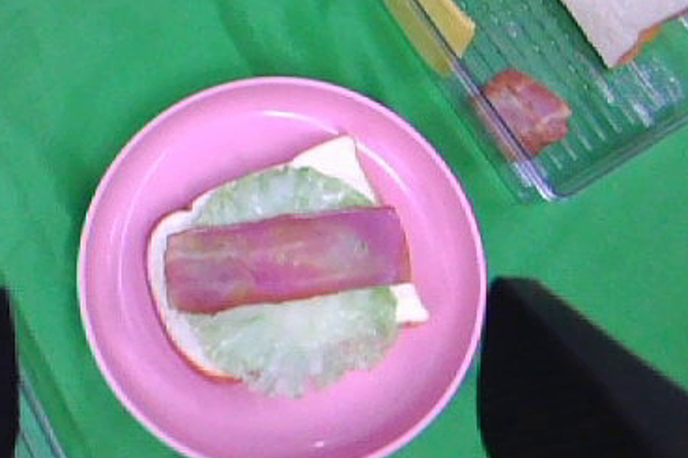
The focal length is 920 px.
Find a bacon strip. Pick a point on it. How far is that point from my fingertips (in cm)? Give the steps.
Where the fingertips would meet: pixel (244, 347), depth ≈ 12.1 cm
Bacon strip: pixel (288, 257), depth ≈ 47.5 cm
Ahead = object depth - fingertip depth = 47.5 - 12.1 = 35.4 cm
Right of the fingertips ≈ 2.3 cm
Down from the fingertips ≈ 4.7 cm
Distance = sqrt(ahead^2 + right^2 + down^2) = sqrt(35.4^2 + 2.3^2 + 4.7^2) = 35.8 cm
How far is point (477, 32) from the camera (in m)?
0.561
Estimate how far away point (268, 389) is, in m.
0.464
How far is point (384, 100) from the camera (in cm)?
54.1
